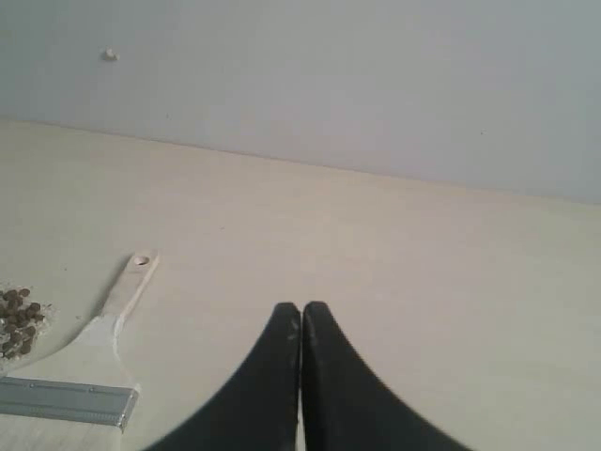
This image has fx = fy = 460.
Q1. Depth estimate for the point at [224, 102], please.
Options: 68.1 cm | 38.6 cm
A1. 68.1 cm

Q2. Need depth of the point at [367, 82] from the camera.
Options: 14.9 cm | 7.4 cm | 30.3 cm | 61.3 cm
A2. 61.3 cm

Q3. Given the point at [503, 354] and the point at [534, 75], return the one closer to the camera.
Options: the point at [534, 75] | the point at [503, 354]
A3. the point at [503, 354]

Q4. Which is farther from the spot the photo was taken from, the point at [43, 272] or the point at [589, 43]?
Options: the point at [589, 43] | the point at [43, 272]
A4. the point at [589, 43]

